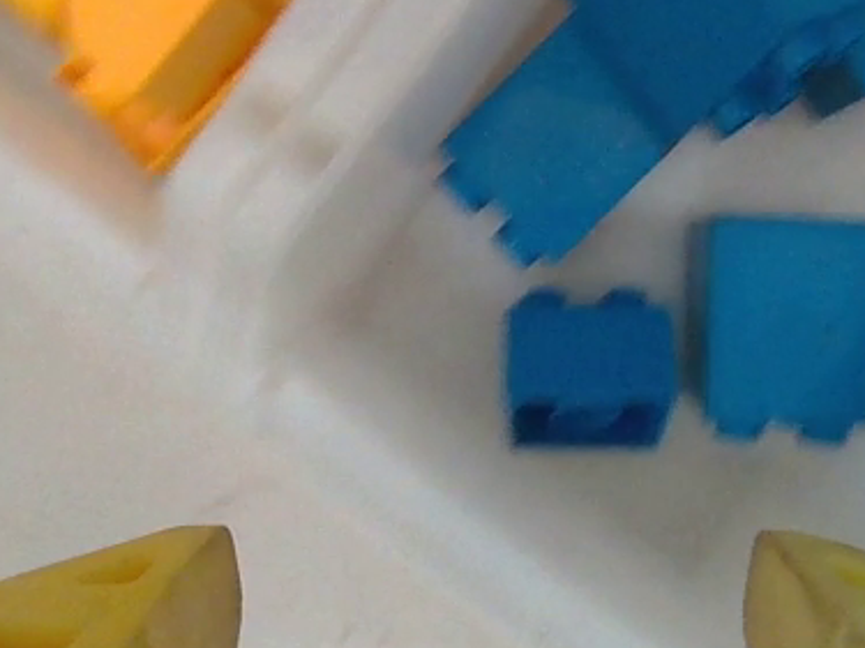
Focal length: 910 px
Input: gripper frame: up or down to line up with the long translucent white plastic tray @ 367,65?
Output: Up
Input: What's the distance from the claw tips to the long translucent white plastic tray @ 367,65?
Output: Approx. 7.1 cm
